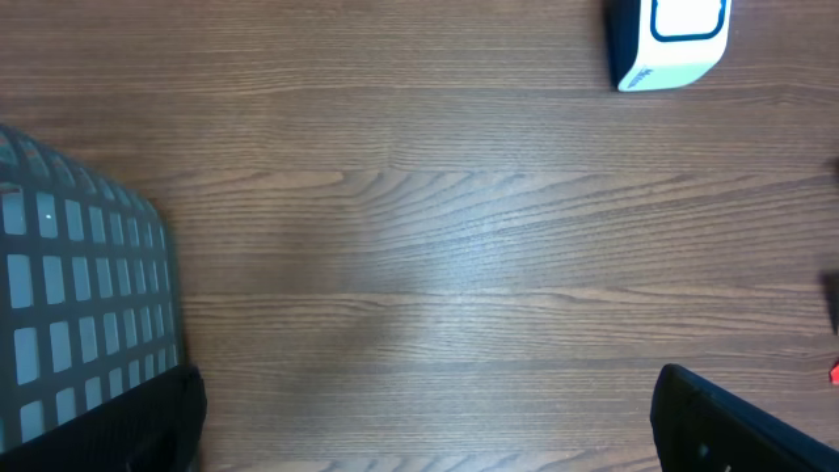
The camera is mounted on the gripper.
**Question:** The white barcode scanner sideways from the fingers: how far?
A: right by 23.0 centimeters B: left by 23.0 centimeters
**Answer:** A

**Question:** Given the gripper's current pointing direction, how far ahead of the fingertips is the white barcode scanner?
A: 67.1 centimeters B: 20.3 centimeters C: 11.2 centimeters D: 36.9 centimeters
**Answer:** D

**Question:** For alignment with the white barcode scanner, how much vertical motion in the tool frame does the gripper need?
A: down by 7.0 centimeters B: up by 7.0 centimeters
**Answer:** B

